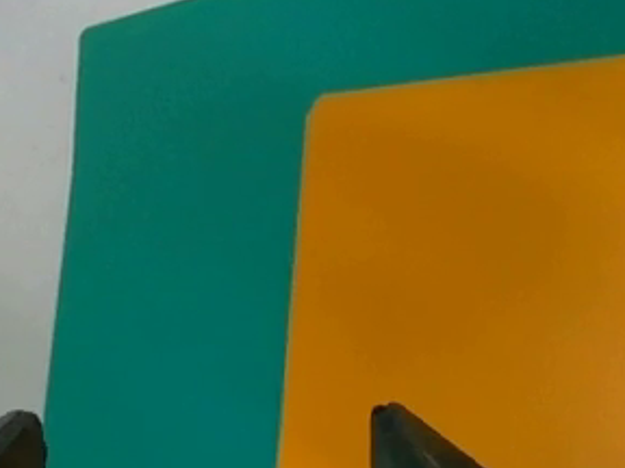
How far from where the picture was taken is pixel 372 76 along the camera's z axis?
316 mm

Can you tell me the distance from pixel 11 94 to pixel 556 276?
0.835 ft

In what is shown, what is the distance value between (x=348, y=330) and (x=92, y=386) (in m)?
0.104

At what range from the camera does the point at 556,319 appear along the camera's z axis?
10.12 inches

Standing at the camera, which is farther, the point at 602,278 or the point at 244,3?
the point at 244,3

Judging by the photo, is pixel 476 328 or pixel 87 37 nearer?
pixel 476 328

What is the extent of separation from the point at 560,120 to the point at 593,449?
0.337ft

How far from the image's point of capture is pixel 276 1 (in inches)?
13.54

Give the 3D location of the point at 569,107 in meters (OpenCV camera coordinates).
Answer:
(0.080, -0.039, 0.280)

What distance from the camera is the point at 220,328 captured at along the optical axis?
0.989ft

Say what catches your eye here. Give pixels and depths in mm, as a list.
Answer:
- orange notebook (623, 289): 254 mm

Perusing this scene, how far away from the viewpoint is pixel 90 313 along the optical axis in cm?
32.5

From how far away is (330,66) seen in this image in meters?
0.324

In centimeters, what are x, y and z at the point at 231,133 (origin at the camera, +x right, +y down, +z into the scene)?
(-3.1, -3.8, 33.0)

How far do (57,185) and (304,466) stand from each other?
0.558 feet

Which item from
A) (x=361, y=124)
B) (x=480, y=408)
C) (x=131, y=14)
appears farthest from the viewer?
(x=131, y=14)

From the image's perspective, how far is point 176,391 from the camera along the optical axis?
0.299 metres

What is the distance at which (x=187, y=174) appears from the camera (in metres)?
0.331
